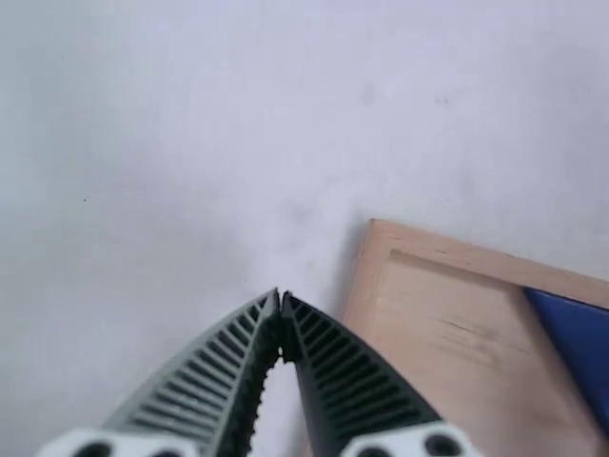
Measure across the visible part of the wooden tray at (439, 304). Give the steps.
Physical size: about 8.4 cm
Edges: (345, 312), (569, 375)
Apparent size = sqrt((569 - 345)^2 + (375 - 312)^2) = 233 px
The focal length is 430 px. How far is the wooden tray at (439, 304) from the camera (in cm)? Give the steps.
Distance = focal length * physical size / apparent size = 430 * 8.4 / 233 = 15.5 cm
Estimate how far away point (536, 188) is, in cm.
16.3
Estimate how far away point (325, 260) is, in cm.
16.3
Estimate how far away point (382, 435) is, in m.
0.076
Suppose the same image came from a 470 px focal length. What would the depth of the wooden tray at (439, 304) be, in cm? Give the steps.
Distance = focal length * physical size / apparent size = 470 * 8.4 / 233 = 16.9 cm
